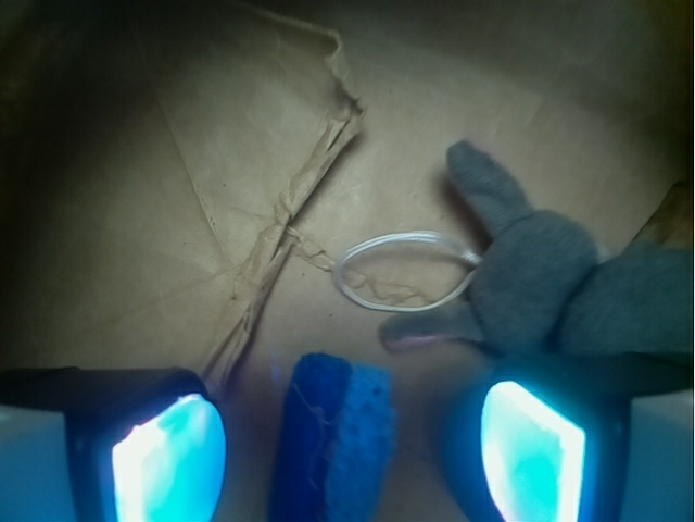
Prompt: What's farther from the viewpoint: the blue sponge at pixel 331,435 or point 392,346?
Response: point 392,346

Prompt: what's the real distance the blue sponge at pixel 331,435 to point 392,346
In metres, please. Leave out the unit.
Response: 0.03

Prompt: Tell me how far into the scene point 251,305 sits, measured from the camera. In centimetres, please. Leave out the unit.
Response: 10

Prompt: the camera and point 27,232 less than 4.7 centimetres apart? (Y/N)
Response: N.

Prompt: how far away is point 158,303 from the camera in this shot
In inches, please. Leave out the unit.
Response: 4

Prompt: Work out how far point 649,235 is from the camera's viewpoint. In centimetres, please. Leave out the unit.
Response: 10

